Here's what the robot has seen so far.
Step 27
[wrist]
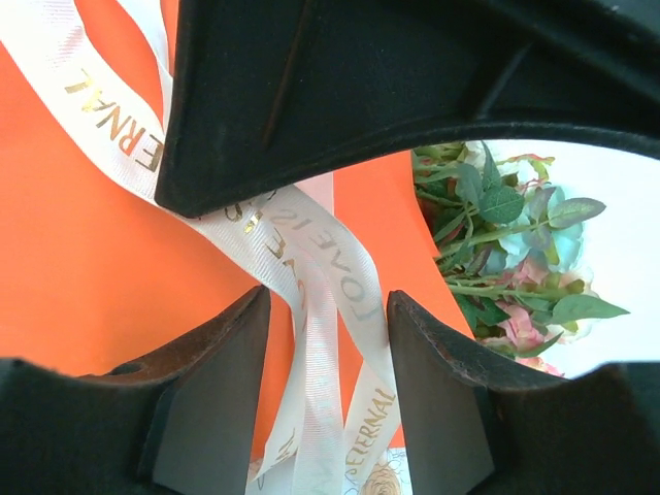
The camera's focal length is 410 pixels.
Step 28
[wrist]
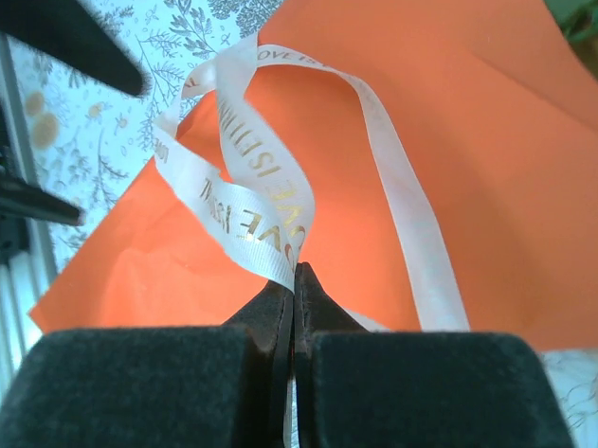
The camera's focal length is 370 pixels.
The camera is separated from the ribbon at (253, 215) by 11.9 centimeters.
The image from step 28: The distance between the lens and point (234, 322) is 8.4 centimeters.
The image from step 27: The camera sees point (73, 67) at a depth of 14.0 centimeters.
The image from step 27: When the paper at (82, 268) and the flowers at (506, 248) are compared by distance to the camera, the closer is the paper.
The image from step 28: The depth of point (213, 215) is 14.1 centimeters.
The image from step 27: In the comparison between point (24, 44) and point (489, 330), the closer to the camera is point (24, 44).
